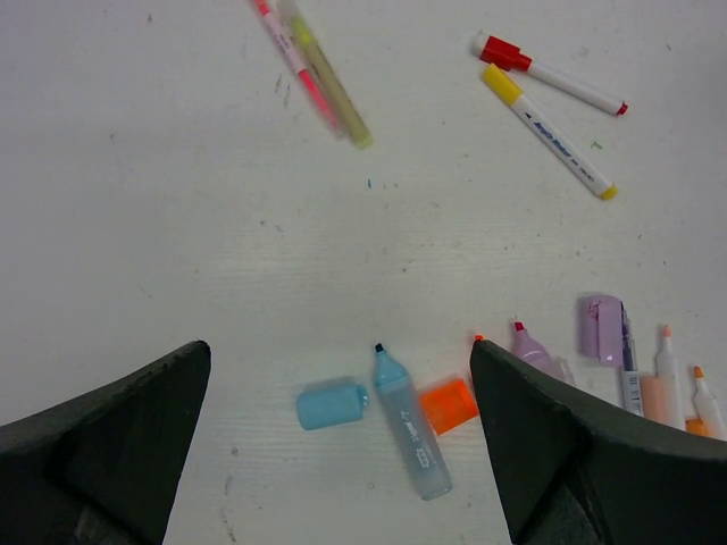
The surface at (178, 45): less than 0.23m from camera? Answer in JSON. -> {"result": false}
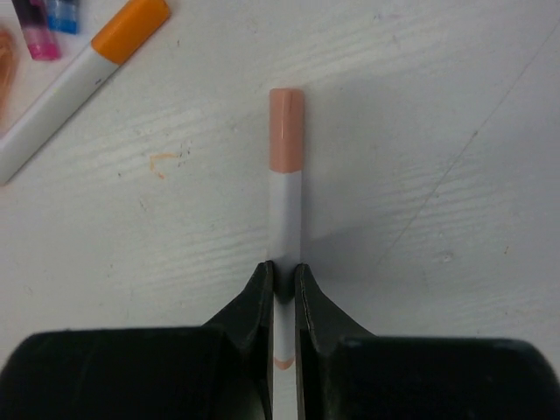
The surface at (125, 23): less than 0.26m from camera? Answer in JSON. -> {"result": true}
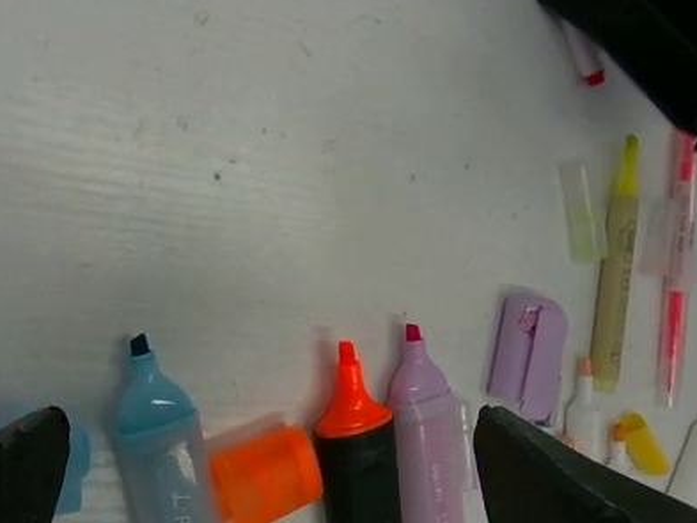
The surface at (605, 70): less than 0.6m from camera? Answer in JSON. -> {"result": true}
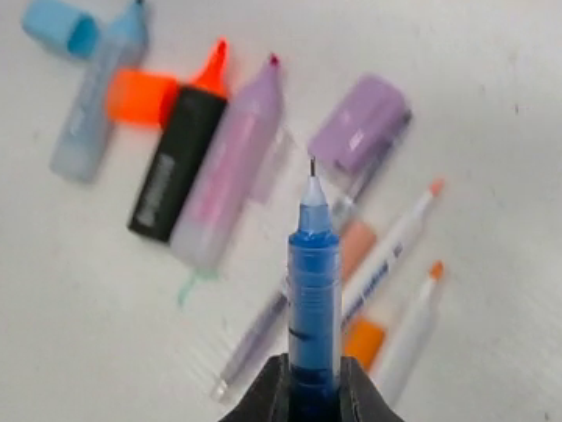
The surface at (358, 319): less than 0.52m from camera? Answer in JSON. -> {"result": true}
